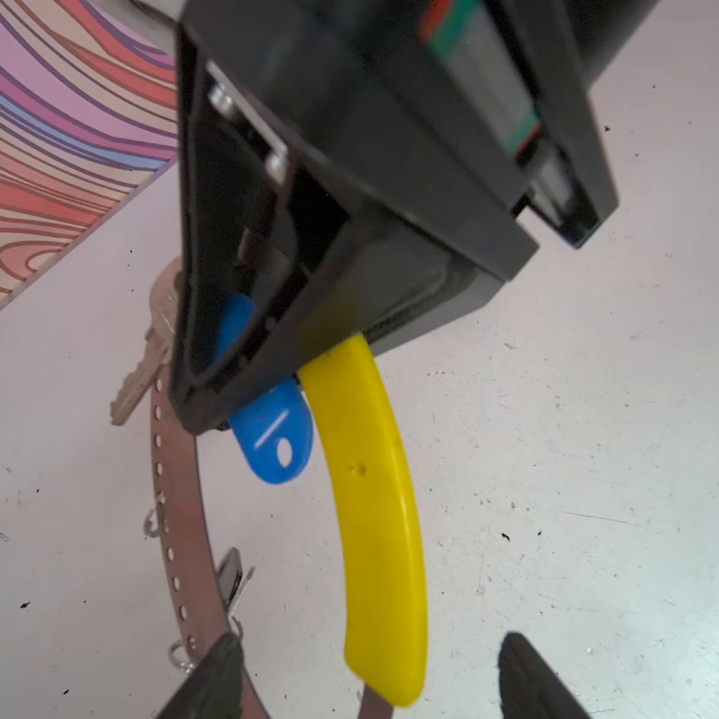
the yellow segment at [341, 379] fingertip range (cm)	5.5
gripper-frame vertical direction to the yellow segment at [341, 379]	up
